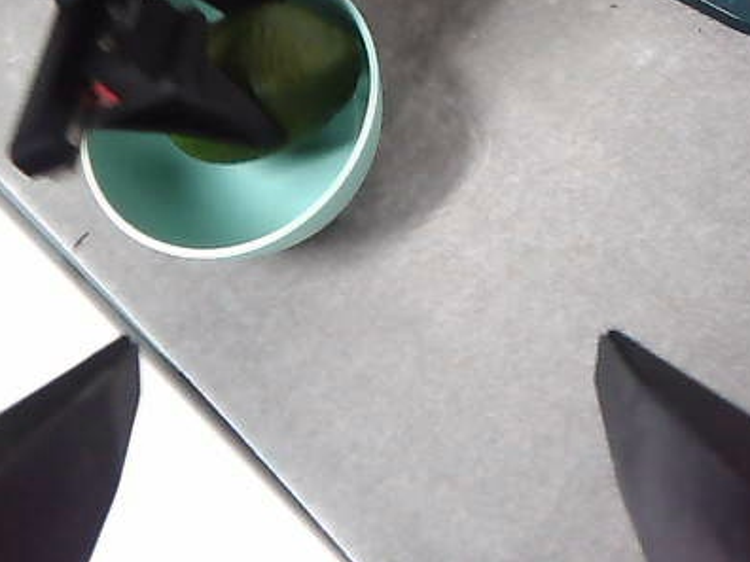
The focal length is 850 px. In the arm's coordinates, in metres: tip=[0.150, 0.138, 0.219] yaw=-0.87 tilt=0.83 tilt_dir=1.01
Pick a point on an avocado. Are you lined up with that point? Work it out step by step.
Avocado: pixel (285, 67)
Where the gripper would land if lowered straight down: (544, 459)
Offset right in the picture ≈ -0.070 m
Offset up in the picture ≈ 0.123 m
Picture right, in the arm's axes = (cos(yaw), sin(yaw)) = (cos(-0.87), sin(-0.87)) = (0.645, -0.764)
Picture up, in the arm's axes = (-sin(yaw), cos(yaw)) = (0.764, 0.645)
Move = offset right × picture right + offset up × picture up = -0.070 × (0.645, -0.764) + 0.123 × (0.764, 0.645) = (0.049, 0.133) m
Goal = tip + move = (0.150, 0.138) + (0.049, 0.133) = (0.199, 0.271) m
Length of the move = √(0.049² + 0.133²) = 0.142 m
Lined up (within 0.02 m)? 0.142 ≥ 0.02, so no
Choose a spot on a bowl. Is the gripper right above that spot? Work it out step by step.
Bowl: pixel (296, 190)
Where the gripper would land if lowered straight down: (544, 459)
Offset right in the picture ≈ -0.092 m
Offset up in the picture ≈ 0.105 m
Picture right, in the arm's axes = (cos(yaw), sin(yaw)) = (cos(-0.87), sin(-0.87)) = (0.645, -0.764)
Picture up, in the arm's axes = (-sin(yaw), cos(yaw)) = (0.764, 0.645)
Move = offset right × picture right + offset up × picture up = -0.092 × (0.645, -0.764) + 0.105 × (0.764, 0.645) = (0.021, 0.138) m
Goal = tip + move = (0.150, 0.138) + (0.021, 0.138) = (0.171, 0.276) m
Length of the move = √(0.021² + 0.138²) = 0.140 m
Lined up (within 0.02 m)? 0.140 ≥ 0.02, so no
